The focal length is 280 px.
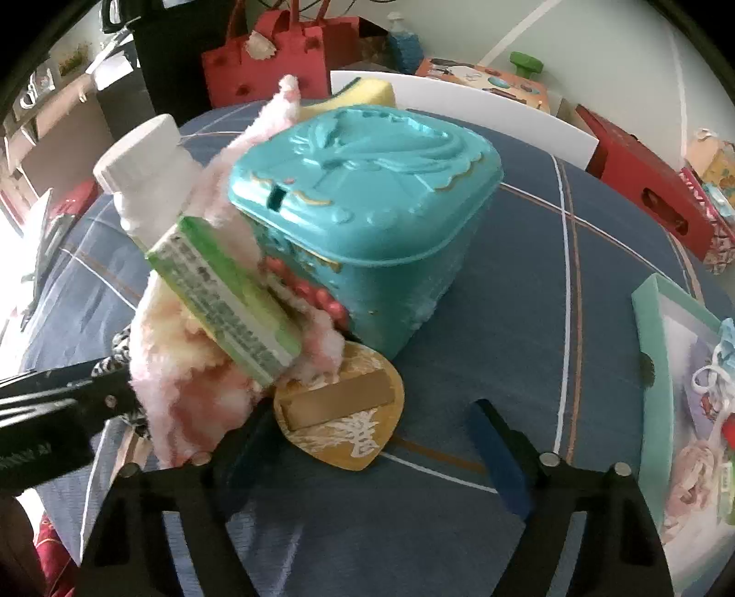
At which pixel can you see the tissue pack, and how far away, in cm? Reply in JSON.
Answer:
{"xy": [224, 303], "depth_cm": 8.1}

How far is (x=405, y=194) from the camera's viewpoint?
0.06 metres

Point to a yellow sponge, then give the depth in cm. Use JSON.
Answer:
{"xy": [362, 97], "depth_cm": 13.5}

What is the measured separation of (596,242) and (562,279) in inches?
3.00

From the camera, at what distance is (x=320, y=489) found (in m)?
0.10

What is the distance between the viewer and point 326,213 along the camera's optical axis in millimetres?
61

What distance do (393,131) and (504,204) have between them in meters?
0.15

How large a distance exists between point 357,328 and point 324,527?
0.278 feet

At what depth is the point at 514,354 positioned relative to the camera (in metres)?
0.13

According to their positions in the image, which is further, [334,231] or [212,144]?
[212,144]

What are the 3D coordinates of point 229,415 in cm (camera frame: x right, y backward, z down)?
(-5.7, -9.8, 3.6)

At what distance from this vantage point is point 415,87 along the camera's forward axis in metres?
0.29

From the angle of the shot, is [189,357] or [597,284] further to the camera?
[597,284]

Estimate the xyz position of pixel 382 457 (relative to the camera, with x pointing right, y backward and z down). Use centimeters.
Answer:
(0.4, -10.9, 5.6)

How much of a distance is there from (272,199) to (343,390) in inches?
2.79

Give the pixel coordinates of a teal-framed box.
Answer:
(652, 368)

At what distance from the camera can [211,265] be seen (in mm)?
77

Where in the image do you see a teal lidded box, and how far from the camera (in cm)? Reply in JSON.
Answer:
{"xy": [367, 207], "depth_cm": 6.0}

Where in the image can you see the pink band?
[183, 395]

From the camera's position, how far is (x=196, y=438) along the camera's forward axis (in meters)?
0.09

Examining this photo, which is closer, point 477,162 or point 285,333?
point 477,162

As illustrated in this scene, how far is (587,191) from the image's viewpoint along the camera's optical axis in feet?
0.70
